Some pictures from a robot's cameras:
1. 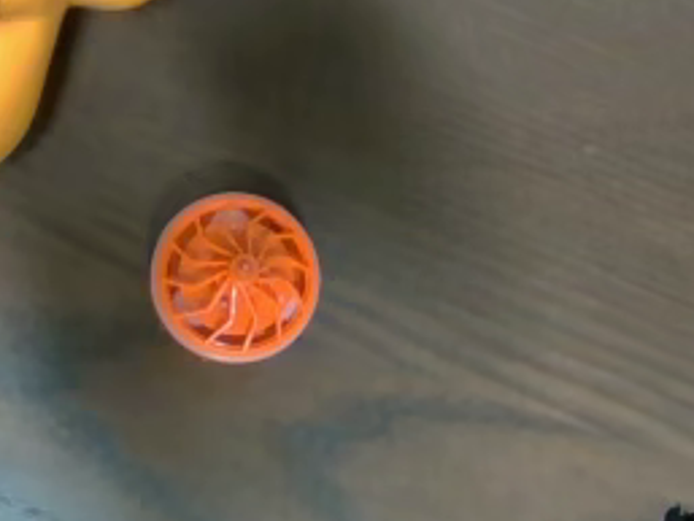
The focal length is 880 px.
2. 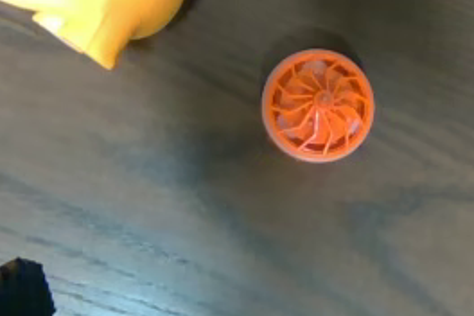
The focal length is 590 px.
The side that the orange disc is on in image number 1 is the left.
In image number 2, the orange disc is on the right.
